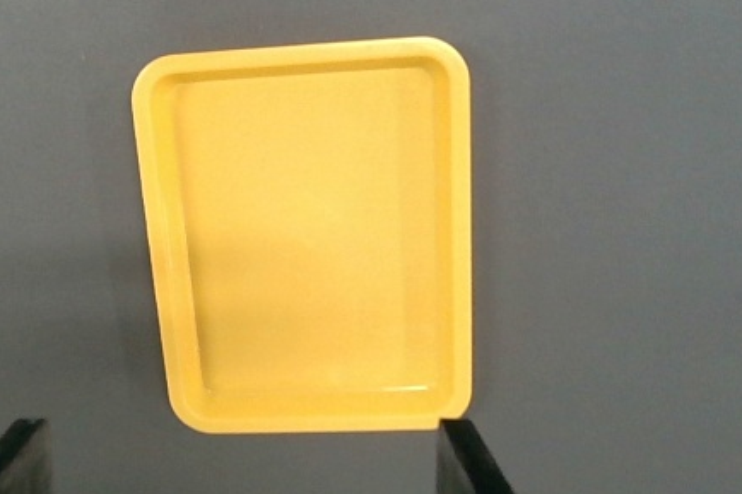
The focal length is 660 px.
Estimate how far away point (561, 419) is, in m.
0.59
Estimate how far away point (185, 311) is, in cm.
59.2
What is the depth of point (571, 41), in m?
0.52
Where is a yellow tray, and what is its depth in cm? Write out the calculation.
Position in the image: (306, 168)
Edges: (299, 47), (312, 429)
Apparent size = √((312 - 299)² + (429 - 47)²) = 382 px
Actual size ≈ 33.5 cm
Distance from the camera = focal length · actual size / apparent size = 660 · 33.5 / 382 = 57.9 cm
